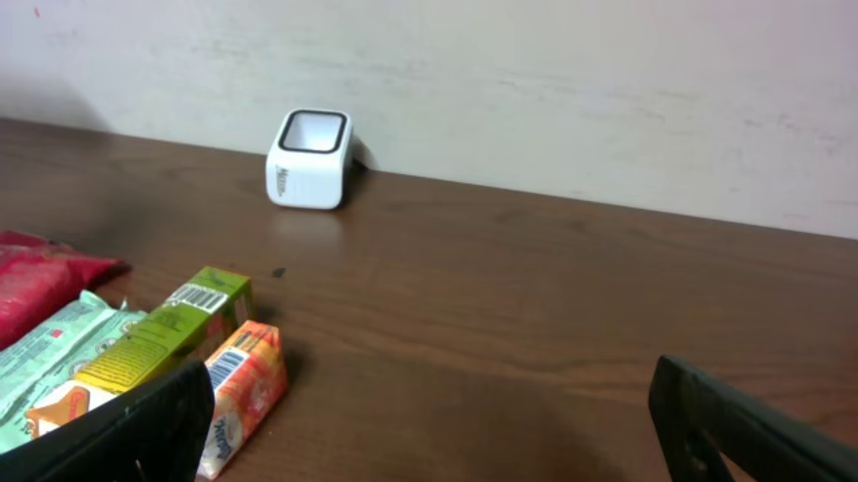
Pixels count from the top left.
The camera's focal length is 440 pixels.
The orange carton seen at (246, 366) sideways from the fingers: how far in centimeters?
Answer: Left by 10.0 cm
Relative to the TCP, is the white scanner seen at (309, 161) off to the right? Yes or no?
Answer: No
how far ahead of the gripper tips is the white scanner seen at (309, 161) along its axis
Use centimeters.
Answer: 40.5 cm
